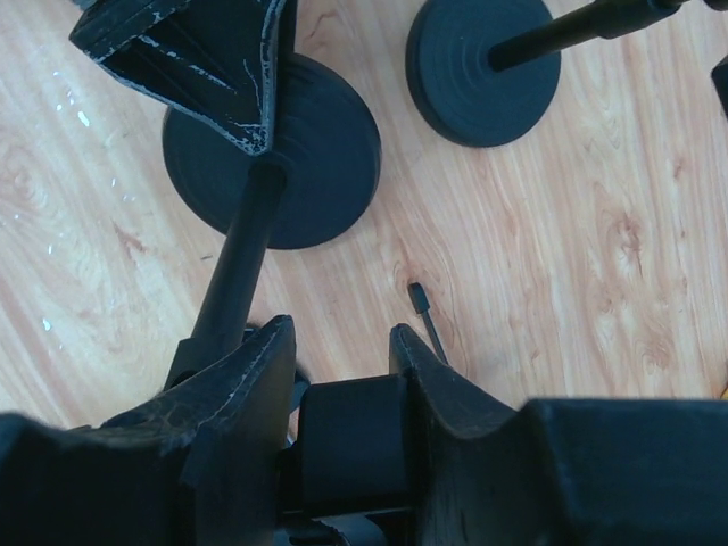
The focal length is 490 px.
- deeper object, the surface at [399, 412] vs the surface at [721, 225]: The surface at [721, 225]
- camera-to-surface at [182, 137] distance: 23 centimetres
- camera range to the surface at [270, 115]: 20 centimetres
- straight-line distance the surface at [182, 137] to the surface at [234, 265]: 9 centimetres
- the surface at [347, 259] vs the surface at [234, 265] farther: The surface at [347, 259]
- measured depth of the surface at [17, 109]: 27 centimetres
